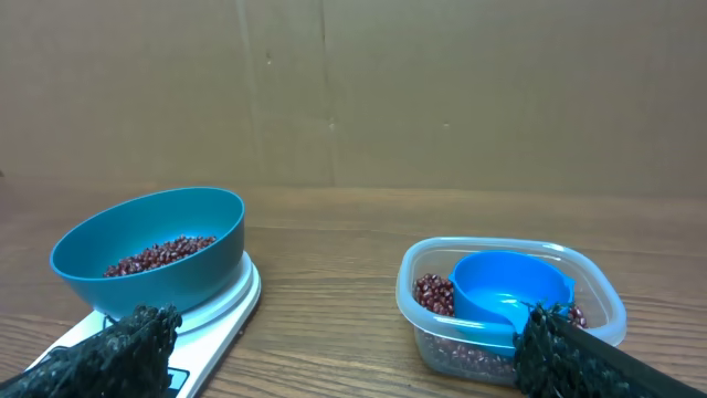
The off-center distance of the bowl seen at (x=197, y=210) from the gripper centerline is 18 centimetres to the left.
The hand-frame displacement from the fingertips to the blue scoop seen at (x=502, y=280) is 13 centimetres to the right, 13 centimetres down and 19 centimetres forward.
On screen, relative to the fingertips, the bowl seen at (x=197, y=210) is higher.
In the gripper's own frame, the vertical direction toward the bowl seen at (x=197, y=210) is down.
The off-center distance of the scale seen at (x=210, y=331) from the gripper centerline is 13 centimetres to the left.
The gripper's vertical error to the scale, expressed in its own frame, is 17 centimetres down.
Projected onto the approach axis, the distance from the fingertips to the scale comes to 17 centimetres.
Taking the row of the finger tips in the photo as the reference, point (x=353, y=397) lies below it.
